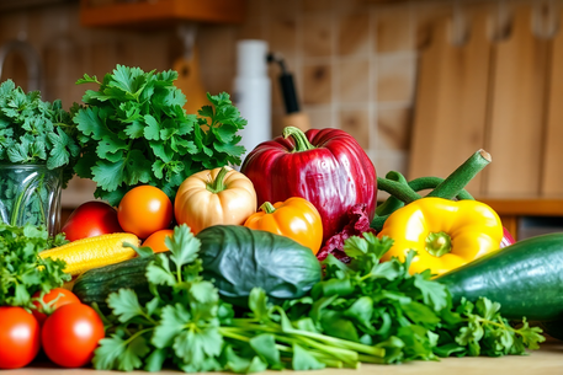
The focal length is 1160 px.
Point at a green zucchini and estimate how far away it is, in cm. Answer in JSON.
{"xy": [256, 263], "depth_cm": 96.7}
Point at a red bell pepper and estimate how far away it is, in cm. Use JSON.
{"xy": [314, 173], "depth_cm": 117.8}
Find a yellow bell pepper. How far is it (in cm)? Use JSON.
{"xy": [442, 232], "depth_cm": 112.1}
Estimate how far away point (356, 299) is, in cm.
95.3
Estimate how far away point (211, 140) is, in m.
1.231
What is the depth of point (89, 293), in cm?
102.3
